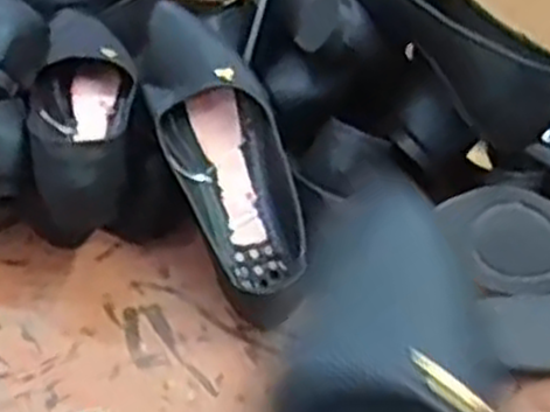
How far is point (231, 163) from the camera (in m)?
0.669
